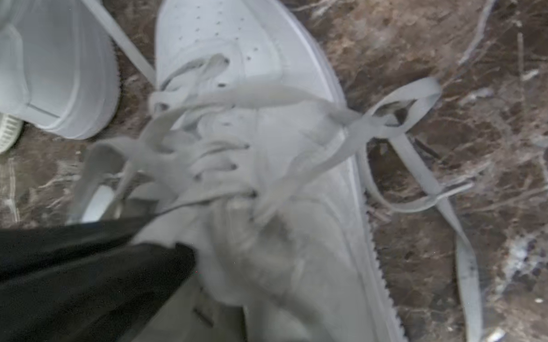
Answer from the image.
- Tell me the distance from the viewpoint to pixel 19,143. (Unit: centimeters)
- It's 31.8 cm away.
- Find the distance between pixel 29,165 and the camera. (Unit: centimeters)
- It's roughly 30.7 cm from the lens.
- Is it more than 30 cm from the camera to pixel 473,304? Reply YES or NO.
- NO
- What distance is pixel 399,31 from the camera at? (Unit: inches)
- Pixel 399,31 sits about 7.5 in away.
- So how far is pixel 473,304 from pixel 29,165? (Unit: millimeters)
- approx 400 mm
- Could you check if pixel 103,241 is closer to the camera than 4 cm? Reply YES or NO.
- NO
